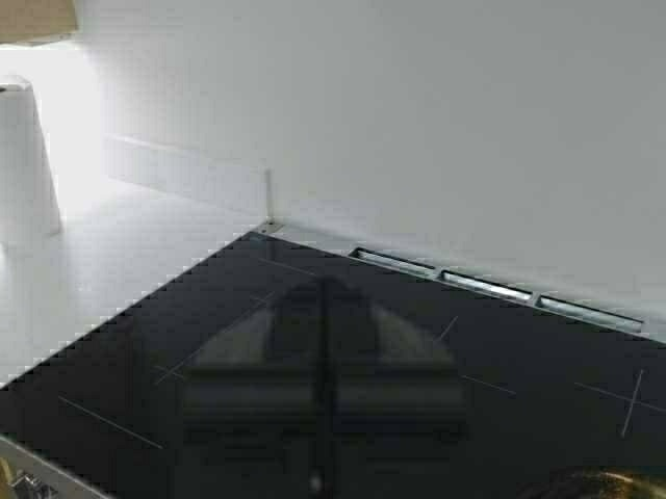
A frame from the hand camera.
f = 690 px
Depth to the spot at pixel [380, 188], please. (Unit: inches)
Around 40.8 in
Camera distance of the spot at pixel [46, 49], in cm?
Around 126.1 cm
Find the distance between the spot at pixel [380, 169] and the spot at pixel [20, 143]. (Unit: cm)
Around 54.4 cm
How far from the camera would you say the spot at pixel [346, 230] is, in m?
Around 1.105 m
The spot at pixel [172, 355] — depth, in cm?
Around 85.2 cm
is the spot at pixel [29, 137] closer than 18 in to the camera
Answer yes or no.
No
